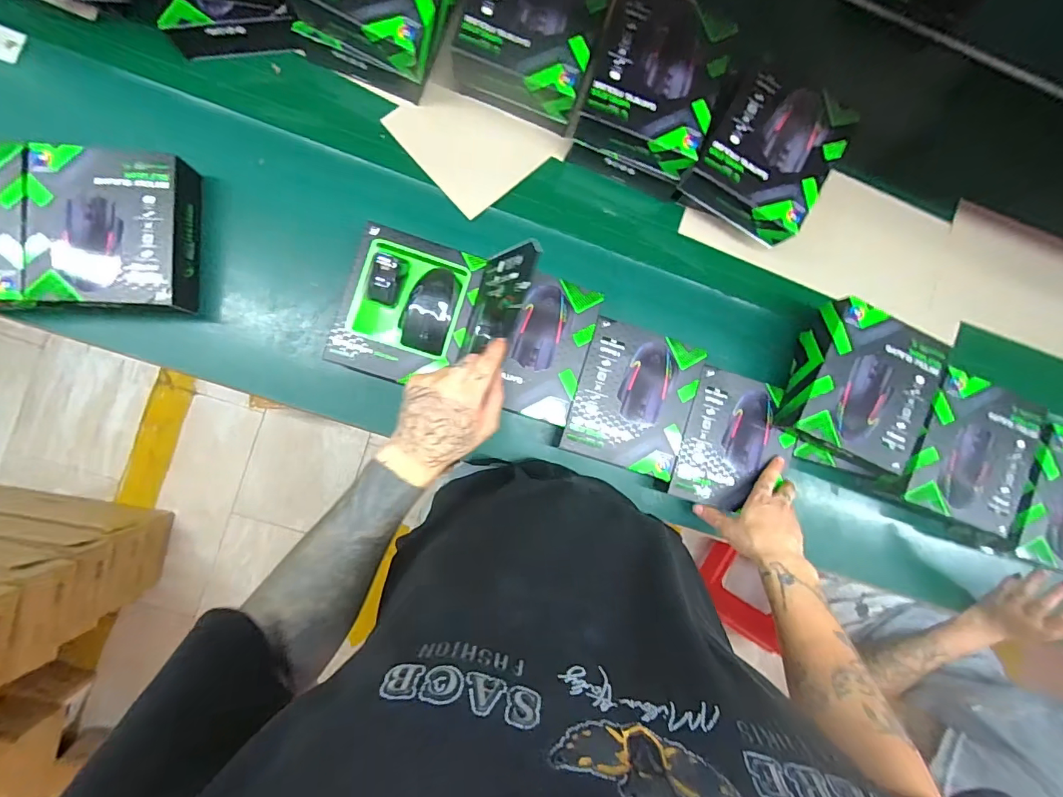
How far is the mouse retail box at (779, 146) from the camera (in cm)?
59.8
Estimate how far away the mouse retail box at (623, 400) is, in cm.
63.3
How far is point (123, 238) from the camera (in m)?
0.532
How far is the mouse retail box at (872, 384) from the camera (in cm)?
62.9
